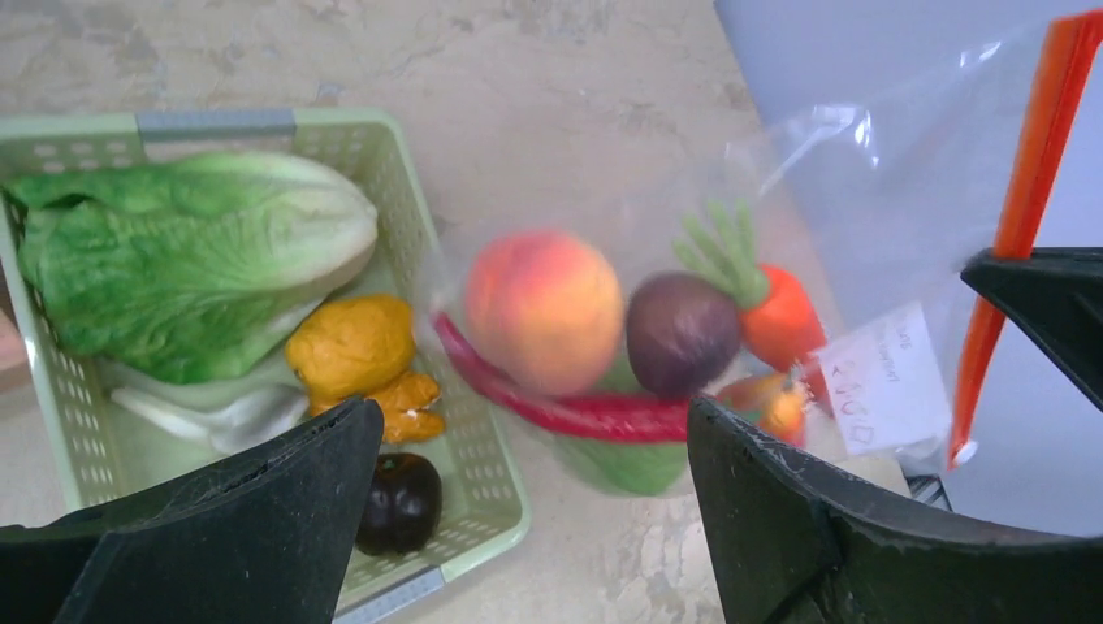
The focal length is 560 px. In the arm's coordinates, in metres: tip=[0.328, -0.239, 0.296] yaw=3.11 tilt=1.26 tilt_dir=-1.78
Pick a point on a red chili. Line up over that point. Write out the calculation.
Red chili: pixel (598, 416)
Spot straight below the gripper: (343, 482)
Error right in the picture ≈ 0.080 m
Error up in the picture ≈ 0.022 m
Picture right, in the arm's axes = (cos(yaw), sin(yaw)) = (cos(3.11), sin(3.11)) = (-1.000, 0.032)
Picture up, in the arm's axes = (-sin(yaw), cos(yaw)) = (-0.032, -1.000)
Move = error right · picture right + error up · picture up = 0.080 · (-1.000, 0.032) + 0.022 · (-0.032, -1.000) = (-0.081, -0.019) m
Target = tip + move = (0.328, -0.239) + (-0.081, -0.019) = (0.247, -0.258) m
Length of the move = √((-0.081)² + (-0.019)²) = 0.083 m
Already lined up (within 0.02 m)? 0.083 ≥ 0.02, so no
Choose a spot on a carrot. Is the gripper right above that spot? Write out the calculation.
Carrot: pixel (783, 330)
Spot straight below the gripper: (343, 482)
Error right in the picture ≈ 0.146 m
Error up in the picture ≈ 0.058 m
Picture right, in the arm's axes = (cos(yaw), sin(yaw)) = (cos(3.11), sin(3.11)) = (-1.000, 0.032)
Picture up, in the arm's axes = (-sin(yaw), cos(yaw)) = (-0.032, -1.000)
Move = error right · picture right + error up · picture up = 0.146 · (-1.000, 0.032) + 0.058 · (-0.032, -1.000) = (-0.148, -0.053) m
Target = tip + move = (0.328, -0.239) + (-0.148, -0.053) = (0.180, -0.292) m
Length of the move = √((-0.148)² + (-0.053)²) = 0.157 m
Lined up (within 0.02 m)? 0.157 ≥ 0.02, so no
